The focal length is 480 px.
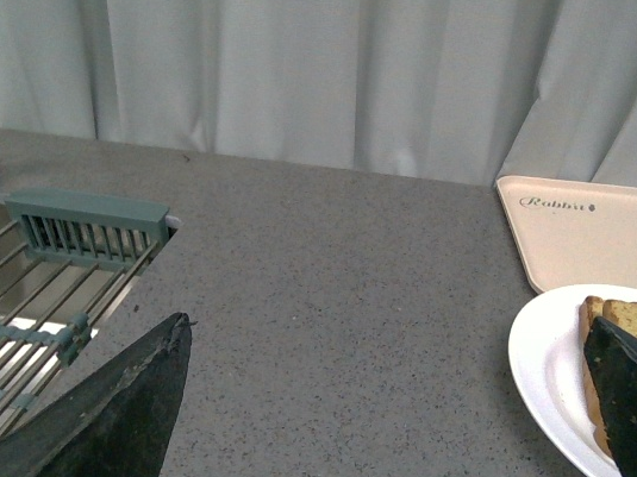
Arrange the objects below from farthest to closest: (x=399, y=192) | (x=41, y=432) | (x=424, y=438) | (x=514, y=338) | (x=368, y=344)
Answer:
(x=399, y=192) → (x=368, y=344) → (x=514, y=338) → (x=424, y=438) → (x=41, y=432)

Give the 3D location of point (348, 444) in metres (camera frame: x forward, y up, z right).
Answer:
(0.321, -0.141, 0.020)

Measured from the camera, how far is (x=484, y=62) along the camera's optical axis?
57.2 cm

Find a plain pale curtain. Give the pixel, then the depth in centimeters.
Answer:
(318, 58), 60.8 centimeters

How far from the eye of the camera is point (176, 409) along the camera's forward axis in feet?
0.30

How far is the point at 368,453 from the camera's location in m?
0.32

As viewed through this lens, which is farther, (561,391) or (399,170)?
(399,170)

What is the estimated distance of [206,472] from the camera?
0.30 metres

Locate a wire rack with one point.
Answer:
(31, 332)

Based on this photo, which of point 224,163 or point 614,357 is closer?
point 614,357

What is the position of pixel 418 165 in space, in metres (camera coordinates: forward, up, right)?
(0.674, 0.104, 0.143)

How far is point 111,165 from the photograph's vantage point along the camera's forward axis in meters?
0.68

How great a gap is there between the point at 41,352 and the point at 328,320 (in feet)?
0.88

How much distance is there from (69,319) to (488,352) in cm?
40.1

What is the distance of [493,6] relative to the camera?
537 millimetres

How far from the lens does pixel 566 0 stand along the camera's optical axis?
51.5 cm

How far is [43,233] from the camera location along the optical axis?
592 millimetres

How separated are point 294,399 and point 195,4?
51.4cm

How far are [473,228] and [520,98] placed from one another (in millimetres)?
190
